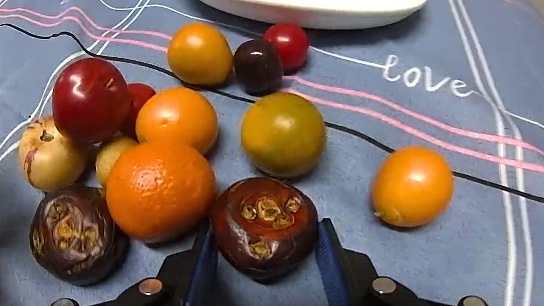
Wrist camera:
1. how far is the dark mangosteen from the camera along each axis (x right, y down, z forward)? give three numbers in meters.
(-0.001, 0.027, 0.106)
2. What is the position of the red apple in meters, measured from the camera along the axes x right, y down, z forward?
(-0.075, -0.020, 0.114)
